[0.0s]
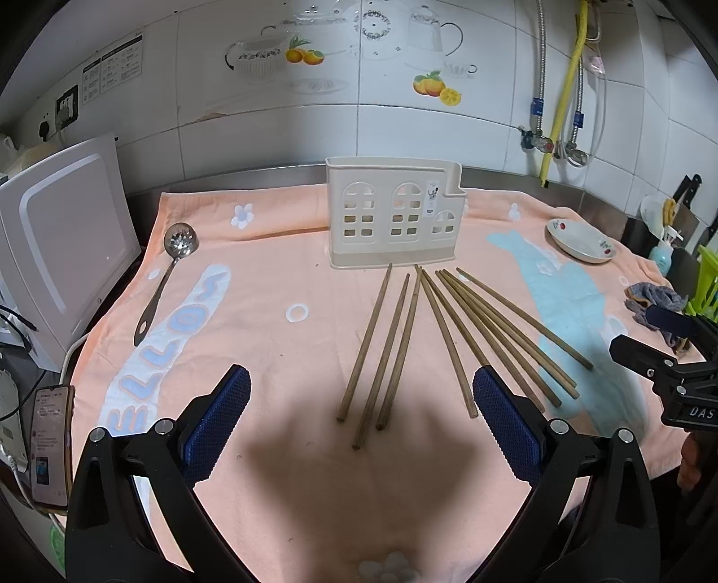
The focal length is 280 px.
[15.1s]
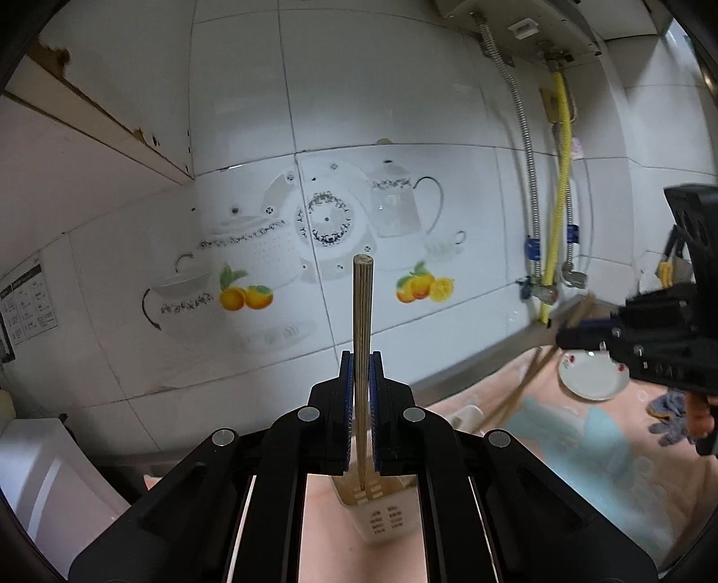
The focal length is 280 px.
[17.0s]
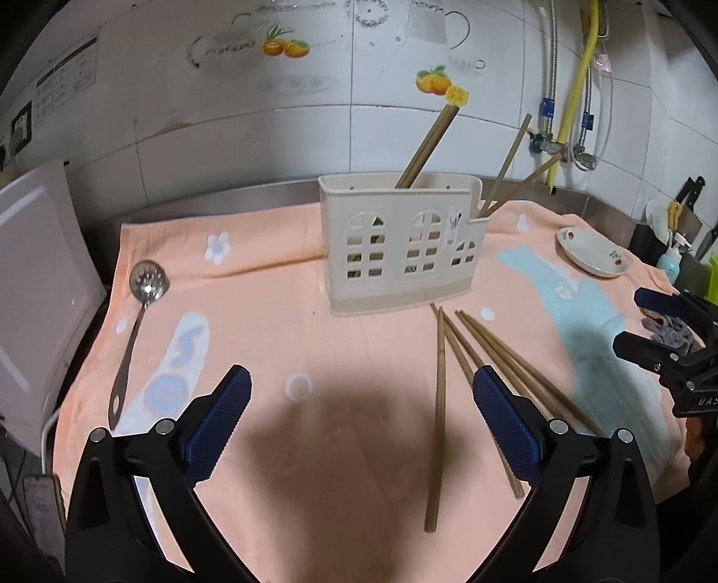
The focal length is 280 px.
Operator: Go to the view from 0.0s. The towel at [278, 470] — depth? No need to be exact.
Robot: approximately 16 cm
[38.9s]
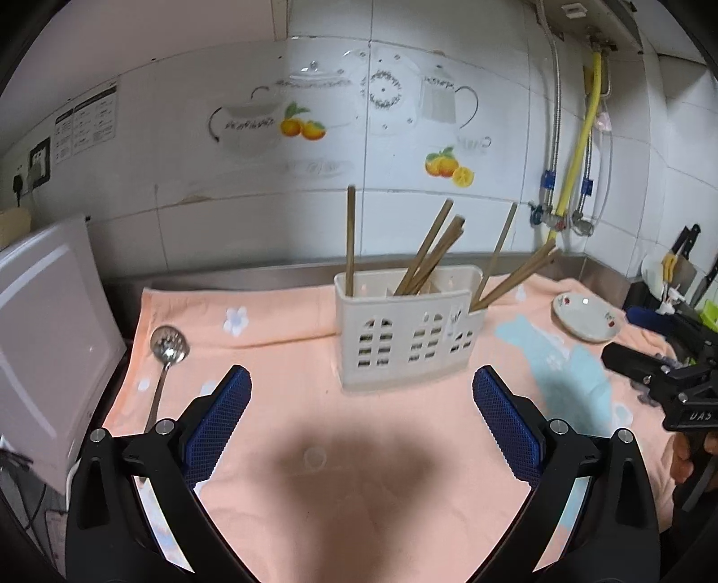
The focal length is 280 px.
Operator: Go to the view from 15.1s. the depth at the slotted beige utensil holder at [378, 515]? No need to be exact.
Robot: approximately 22 cm
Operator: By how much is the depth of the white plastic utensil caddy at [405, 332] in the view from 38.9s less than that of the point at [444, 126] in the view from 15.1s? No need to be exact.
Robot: 5 cm
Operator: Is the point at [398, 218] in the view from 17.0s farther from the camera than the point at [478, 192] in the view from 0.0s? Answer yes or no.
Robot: no
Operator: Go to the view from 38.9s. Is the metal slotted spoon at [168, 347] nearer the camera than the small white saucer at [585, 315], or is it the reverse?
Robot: the metal slotted spoon
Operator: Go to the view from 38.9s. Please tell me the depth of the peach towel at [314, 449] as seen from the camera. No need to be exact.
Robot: approximately 26 cm
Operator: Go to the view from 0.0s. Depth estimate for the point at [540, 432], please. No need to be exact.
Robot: approximately 6 cm
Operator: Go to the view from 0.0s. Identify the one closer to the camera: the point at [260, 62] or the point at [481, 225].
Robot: the point at [260, 62]
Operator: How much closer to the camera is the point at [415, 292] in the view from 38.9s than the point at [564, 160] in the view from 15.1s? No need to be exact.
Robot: 7 cm
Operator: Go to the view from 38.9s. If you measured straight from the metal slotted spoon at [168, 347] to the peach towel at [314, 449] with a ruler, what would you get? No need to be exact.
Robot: approximately 27 cm
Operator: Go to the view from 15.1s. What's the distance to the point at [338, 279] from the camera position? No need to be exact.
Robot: approximately 35 cm
